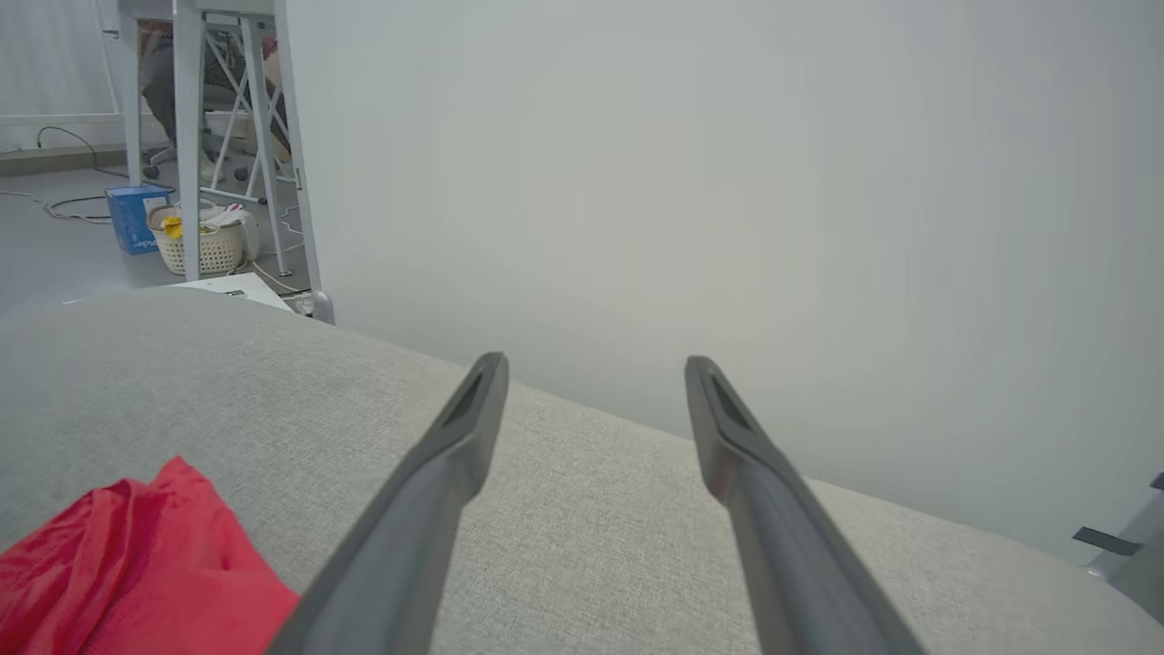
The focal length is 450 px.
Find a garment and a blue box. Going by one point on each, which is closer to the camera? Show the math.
Garment: pixel (139, 576), depth ≈ 17.9 cm
Blue box: pixel (131, 201), depth ≈ 125.1 cm
Compare the depths: 17.9 < 125.1
Closer to the camera: garment
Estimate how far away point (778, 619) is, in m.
0.059
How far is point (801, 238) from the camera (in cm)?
44.2
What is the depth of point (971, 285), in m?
0.404
